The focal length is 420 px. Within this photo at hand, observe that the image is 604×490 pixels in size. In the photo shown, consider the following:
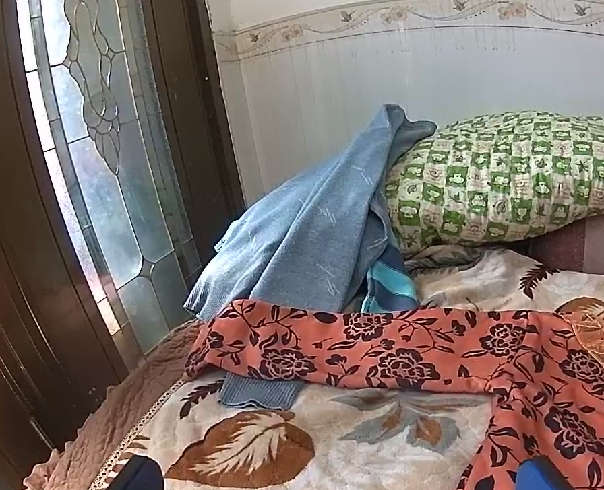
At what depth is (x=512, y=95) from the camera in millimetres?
901

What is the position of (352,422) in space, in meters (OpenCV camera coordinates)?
(0.055, 0.193, 0.419)

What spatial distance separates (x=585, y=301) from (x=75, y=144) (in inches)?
41.90

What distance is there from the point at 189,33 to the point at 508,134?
0.91 meters

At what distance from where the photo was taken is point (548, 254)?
0.70 m

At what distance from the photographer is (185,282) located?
115.1 cm

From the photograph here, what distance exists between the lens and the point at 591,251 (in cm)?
64.0

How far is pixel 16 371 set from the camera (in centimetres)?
67.3

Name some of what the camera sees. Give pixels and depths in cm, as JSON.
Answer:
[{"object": "blue garment", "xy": [313, 241], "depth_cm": 65.9}, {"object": "green checked pillow", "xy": [515, 180], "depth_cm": 63.7}]

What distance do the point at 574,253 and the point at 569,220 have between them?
87mm

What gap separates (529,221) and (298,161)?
803 millimetres

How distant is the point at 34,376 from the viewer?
2.317 ft

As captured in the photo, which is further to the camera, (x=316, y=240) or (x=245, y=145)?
(x=245, y=145)

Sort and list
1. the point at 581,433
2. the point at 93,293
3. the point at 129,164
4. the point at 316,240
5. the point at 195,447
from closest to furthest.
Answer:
the point at 581,433, the point at 195,447, the point at 316,240, the point at 93,293, the point at 129,164

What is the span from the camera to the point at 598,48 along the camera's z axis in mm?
733

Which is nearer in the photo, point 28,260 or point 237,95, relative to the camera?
point 28,260

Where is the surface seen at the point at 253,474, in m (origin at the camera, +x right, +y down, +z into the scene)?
(-0.052, 0.226, 0.364)

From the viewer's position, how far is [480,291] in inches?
24.00
